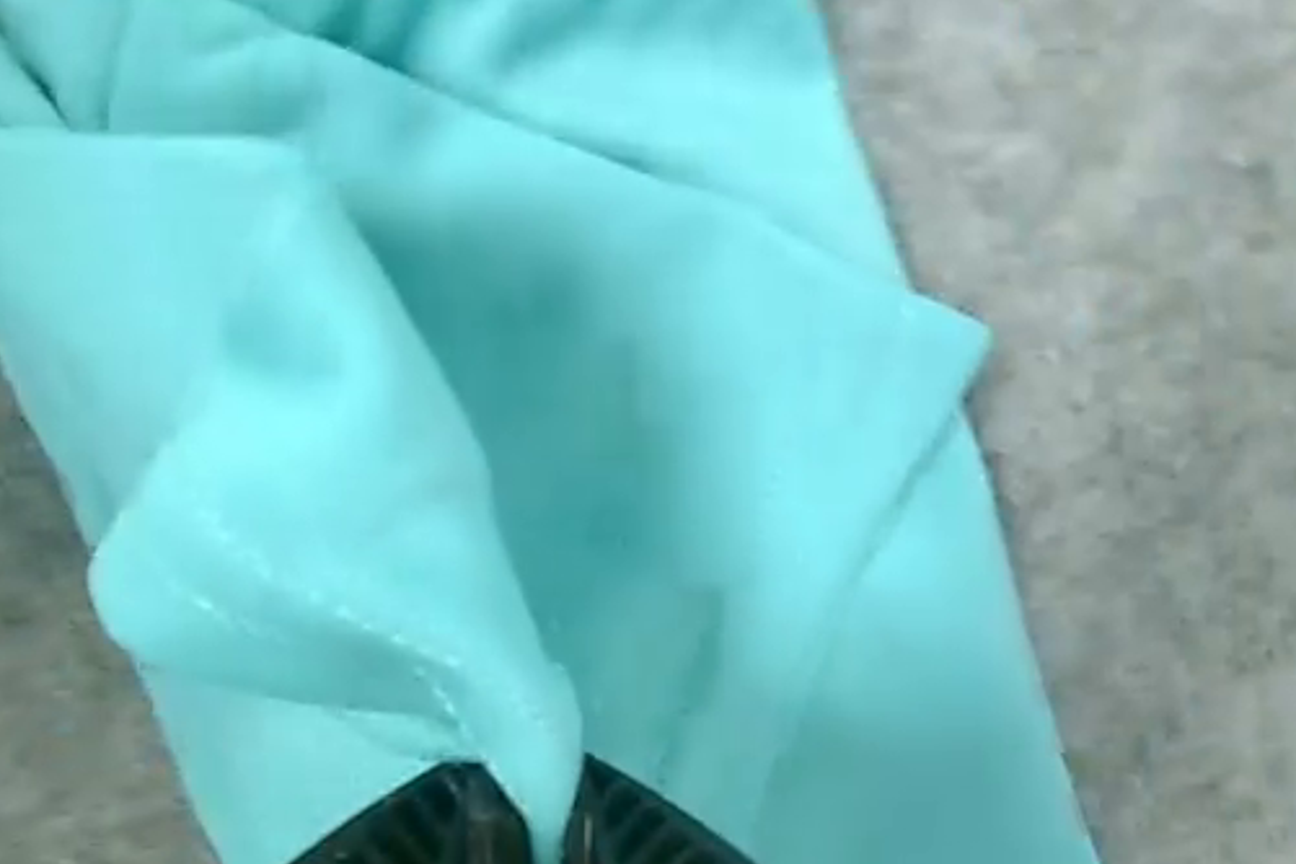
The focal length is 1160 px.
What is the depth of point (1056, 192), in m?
0.154
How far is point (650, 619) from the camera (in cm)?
15.6
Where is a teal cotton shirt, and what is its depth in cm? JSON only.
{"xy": [482, 373], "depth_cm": 14.6}
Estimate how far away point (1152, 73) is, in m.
0.152
